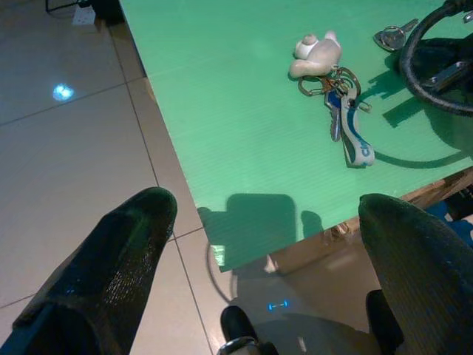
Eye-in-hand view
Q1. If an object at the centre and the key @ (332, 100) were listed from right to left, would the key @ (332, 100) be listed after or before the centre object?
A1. Before.

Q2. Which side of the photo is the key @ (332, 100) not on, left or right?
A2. Left.

